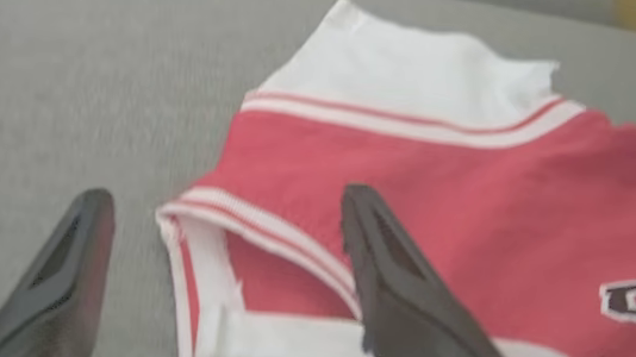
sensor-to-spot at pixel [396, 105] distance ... 28.5 centimeters
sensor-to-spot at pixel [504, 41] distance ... 39.3 centimeters
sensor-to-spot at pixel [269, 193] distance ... 21.7 centimeters
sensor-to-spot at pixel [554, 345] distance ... 20.8 centimeters
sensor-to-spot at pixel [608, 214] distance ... 26.3 centimeters
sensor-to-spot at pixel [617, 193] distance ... 27.3 centimeters
